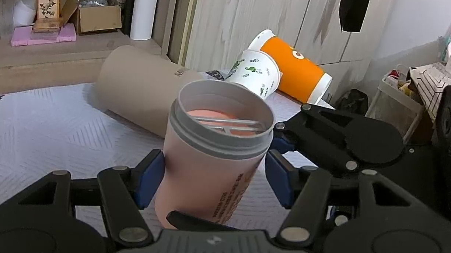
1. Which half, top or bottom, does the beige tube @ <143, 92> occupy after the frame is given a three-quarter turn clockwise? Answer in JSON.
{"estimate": "bottom"}
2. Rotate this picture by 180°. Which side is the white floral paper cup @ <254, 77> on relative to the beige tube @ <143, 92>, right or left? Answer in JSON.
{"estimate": "left"}
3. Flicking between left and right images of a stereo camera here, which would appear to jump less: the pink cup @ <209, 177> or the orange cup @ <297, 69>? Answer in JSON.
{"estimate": "the orange cup"}
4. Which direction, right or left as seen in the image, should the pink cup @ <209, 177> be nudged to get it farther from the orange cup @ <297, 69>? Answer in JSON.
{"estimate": "left"}
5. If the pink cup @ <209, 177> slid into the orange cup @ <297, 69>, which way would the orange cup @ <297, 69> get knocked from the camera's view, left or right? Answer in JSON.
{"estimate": "right"}
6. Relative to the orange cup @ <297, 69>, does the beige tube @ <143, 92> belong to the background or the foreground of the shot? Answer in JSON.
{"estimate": "the foreground"}
